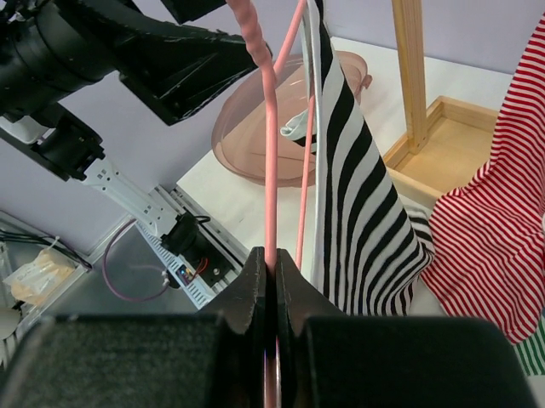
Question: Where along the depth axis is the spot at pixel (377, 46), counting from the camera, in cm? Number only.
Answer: 98.6

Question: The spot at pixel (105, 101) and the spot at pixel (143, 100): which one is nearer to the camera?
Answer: spot at pixel (143, 100)

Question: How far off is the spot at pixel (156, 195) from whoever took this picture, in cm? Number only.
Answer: 97.1

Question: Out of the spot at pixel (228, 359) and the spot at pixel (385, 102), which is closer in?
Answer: spot at pixel (228, 359)

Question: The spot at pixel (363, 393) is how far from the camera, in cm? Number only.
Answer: 2.9

